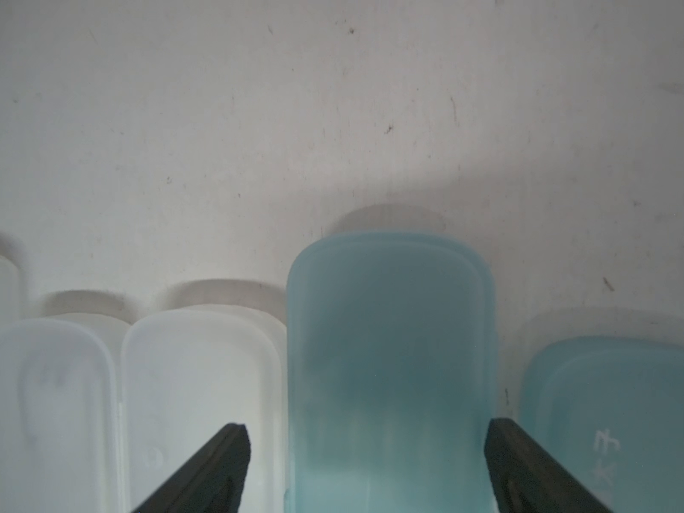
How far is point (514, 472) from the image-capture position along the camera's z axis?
0.072 meters

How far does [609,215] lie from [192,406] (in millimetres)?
177

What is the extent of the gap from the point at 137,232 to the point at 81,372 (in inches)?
2.68

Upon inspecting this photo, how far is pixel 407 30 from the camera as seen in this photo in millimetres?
107

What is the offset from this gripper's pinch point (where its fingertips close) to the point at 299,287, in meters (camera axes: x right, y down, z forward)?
(-0.021, -0.042, 0.020)

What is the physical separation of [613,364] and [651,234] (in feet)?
0.138

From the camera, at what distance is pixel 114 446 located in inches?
5.25

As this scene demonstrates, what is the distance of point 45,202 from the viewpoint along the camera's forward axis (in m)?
0.144

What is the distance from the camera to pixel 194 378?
0.125 meters

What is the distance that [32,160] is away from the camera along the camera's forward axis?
5.67 inches

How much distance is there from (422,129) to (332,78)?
40mm

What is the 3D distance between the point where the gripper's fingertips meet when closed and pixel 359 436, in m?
0.016

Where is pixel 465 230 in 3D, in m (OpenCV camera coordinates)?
(0.046, -0.009, 0.107)

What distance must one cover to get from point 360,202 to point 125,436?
0.148m

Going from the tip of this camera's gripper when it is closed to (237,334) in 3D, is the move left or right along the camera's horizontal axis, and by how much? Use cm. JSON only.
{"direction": "left", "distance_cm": 4.8}

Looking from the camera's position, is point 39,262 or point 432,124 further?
point 39,262

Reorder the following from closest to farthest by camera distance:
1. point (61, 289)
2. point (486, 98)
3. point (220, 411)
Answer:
1. point (486, 98)
2. point (220, 411)
3. point (61, 289)

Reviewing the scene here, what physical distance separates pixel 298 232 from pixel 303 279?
0.020 metres

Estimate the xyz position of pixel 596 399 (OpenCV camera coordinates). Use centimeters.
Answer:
(8.7, 4.6, 9.8)

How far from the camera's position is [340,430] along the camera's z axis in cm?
10.7

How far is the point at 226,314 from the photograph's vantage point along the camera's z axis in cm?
12.0

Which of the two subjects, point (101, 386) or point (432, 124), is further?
point (101, 386)

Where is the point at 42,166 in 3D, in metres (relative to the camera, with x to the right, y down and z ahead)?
(-0.150, -0.042, 0.143)

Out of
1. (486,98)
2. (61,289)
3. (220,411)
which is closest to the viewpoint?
(486,98)

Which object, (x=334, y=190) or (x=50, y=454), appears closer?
(x=334, y=190)

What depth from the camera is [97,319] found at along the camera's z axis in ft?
0.460

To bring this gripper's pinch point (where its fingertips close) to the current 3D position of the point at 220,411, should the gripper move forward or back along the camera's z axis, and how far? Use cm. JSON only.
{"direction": "forward", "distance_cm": 3.1}
